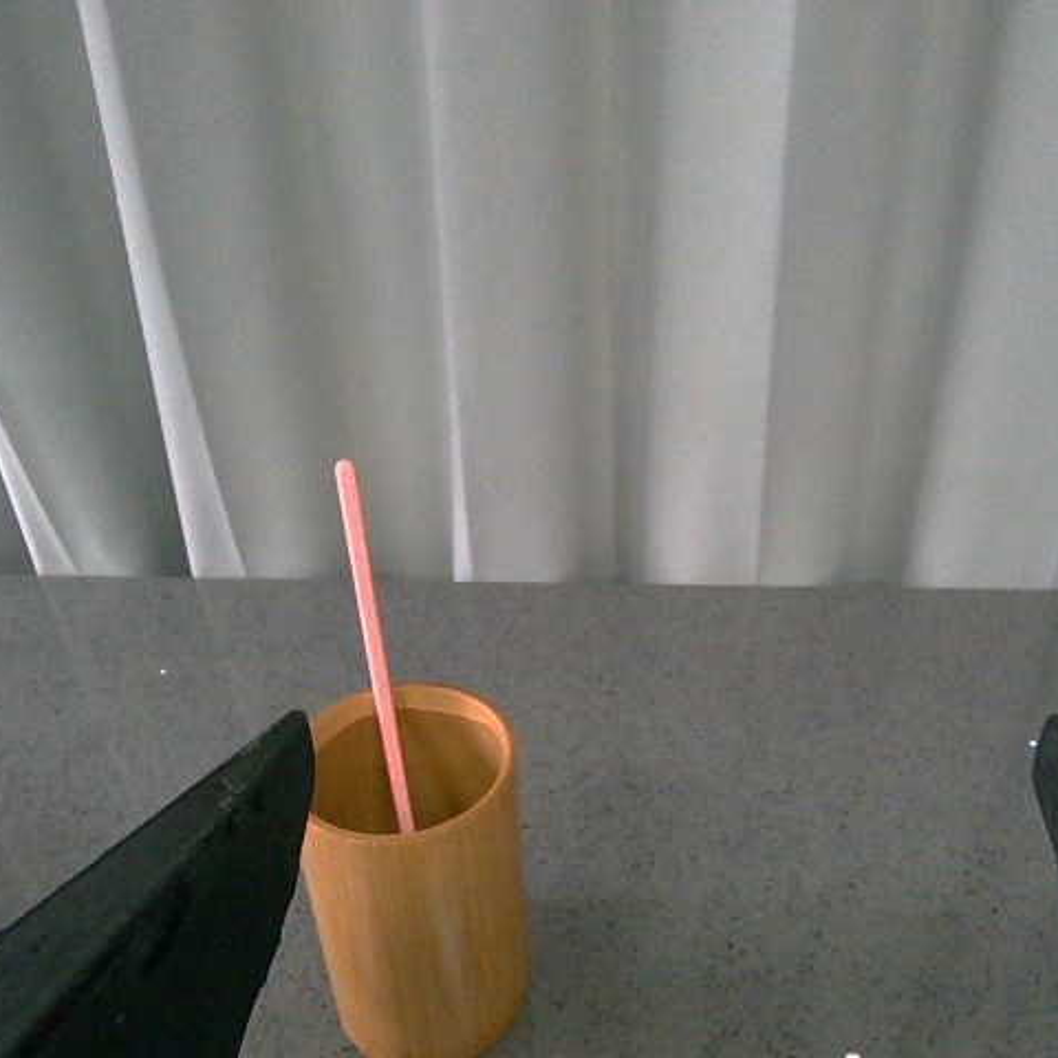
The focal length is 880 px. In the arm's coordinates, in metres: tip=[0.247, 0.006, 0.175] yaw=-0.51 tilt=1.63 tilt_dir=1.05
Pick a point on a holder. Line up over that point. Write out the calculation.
Holder: at (417, 904)
Going straight down, the gripper lands: below the picture
Offset right in the picture: about -0.069 m
Offset up in the picture: about 0.127 m
Picture right, in the arm's axes = (cos(yaw), sin(yaw)) = (cos(-0.51), sin(-0.51)) = (0.873, -0.488)
Picture up, in the arm's axes = (-sin(yaw), cos(yaw)) = (0.488, 0.873)
Move = offset right * picture right + offset up * picture up = -0.069 * (0.873, -0.488) + 0.127 * (0.488, 0.873) = (0.002, 0.145) m
Goal = tip + move = (0.247, 0.006) + (0.002, 0.145) = (0.249, 0.151) m
Distance to move = sqrt(0.002^2 + 0.145^2) = 0.145 m
Lined up already (within 0.02 m)? 0.145 >= 0.02, so no
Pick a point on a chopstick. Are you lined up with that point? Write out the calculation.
Chopstick: at (371, 638)
Going straight down, the gripper lands: below the picture
Offset right in the picture: about -0.092 m
Offset up in the picture: about 0.204 m
Picture right, in the arm's axes = (cos(yaw), sin(yaw)) = (cos(-0.51), sin(-0.51)) = (0.873, -0.488)
Picture up, in the arm's axes = (-sin(yaw), cos(yaw)) = (0.488, 0.873)
Move = offset right * picture right + offset up * picture up = -0.092 * (0.873, -0.488) + 0.204 * (0.488, 0.873) = (0.019, 0.223) m
Goal = tip + move = (0.247, 0.006) + (0.019, 0.223) = (0.266, 0.229) m
Distance to move = sqrt(0.019^2 + 0.223^2) = 0.224 m
Lined up (within 0.02 m)? 0.224 >= 0.02, so no
